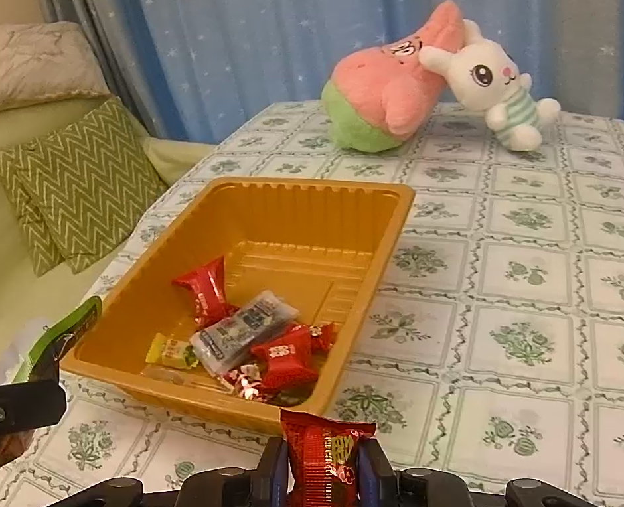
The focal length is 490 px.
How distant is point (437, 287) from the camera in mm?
429

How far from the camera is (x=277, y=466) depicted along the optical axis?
0.339 ft

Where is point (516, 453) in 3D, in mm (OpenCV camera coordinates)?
(134, 126, 283)

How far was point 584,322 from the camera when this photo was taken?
1.196 feet

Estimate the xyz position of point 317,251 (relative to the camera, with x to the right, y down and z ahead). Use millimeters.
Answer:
(6, -2, 497)

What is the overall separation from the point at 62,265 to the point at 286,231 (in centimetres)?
96.8

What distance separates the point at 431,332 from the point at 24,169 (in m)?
1.161

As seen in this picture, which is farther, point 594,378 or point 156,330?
point 156,330

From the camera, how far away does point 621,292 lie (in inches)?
15.13

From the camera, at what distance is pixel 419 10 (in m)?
0.924

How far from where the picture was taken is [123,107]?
136.0 cm

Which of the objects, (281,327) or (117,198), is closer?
(281,327)

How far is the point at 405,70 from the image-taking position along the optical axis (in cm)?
60.1

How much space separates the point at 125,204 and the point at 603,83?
1153 millimetres

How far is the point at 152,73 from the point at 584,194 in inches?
50.63

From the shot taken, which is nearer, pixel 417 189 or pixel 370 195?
pixel 370 195

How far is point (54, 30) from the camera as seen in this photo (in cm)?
130.3

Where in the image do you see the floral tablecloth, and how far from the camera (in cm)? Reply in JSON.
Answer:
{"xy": [621, 298], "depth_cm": 37.8}
